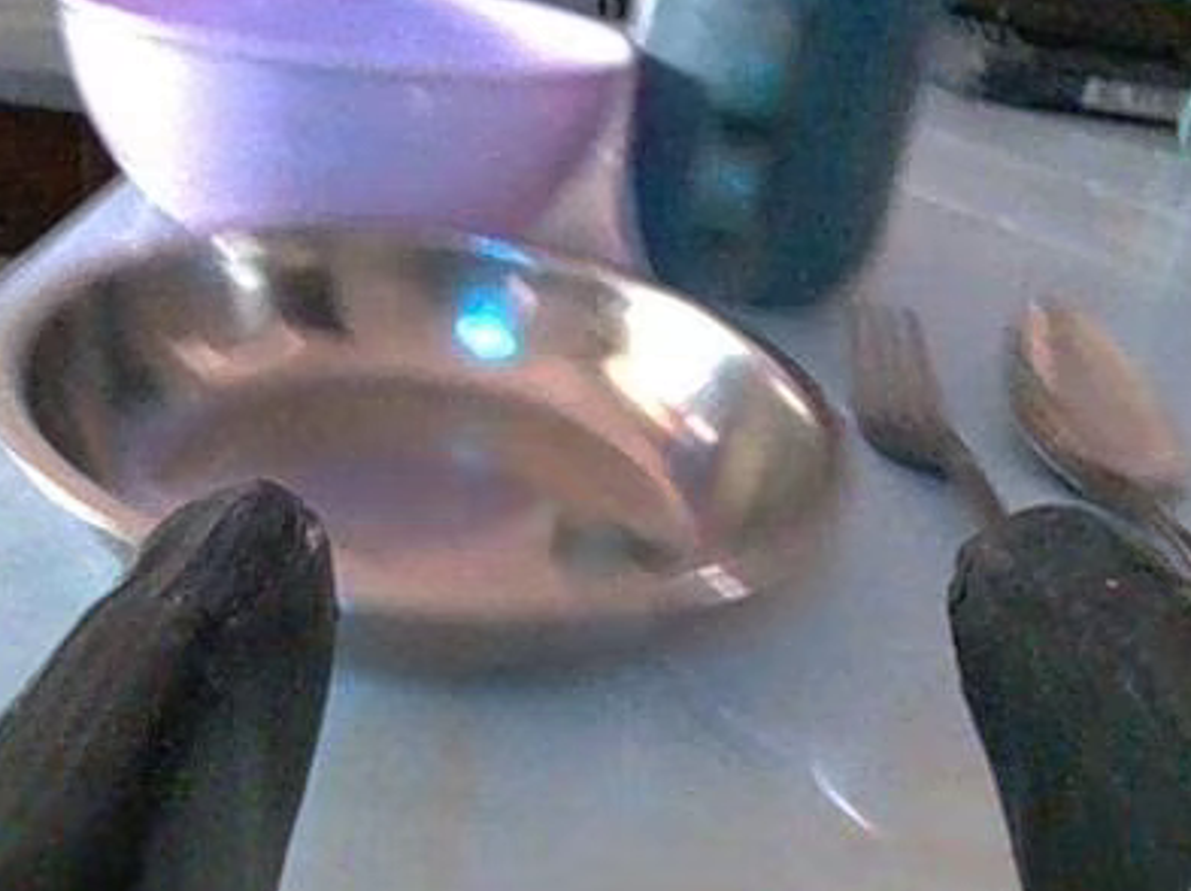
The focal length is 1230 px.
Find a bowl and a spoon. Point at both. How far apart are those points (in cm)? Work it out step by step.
Bowl: at (256, 89), depth ~ 24.8 cm
Spoon: at (1089, 416), depth ~ 28.1 cm
Difference across the image ~ 19.5 cm
Depth difference = 28.1 - 24.8 = 3.3 cm
Distance = sqrt(difference across the image**2 + depth difference**2) = sqrt(19.5**2 + 3.3**2) = 19.8 cm
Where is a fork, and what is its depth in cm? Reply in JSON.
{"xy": [895, 386], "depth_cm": 30.8}
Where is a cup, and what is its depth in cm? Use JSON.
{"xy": [780, 68], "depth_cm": 28.4}
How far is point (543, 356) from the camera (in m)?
0.26
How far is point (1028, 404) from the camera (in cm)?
29.2
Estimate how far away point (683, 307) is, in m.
0.25
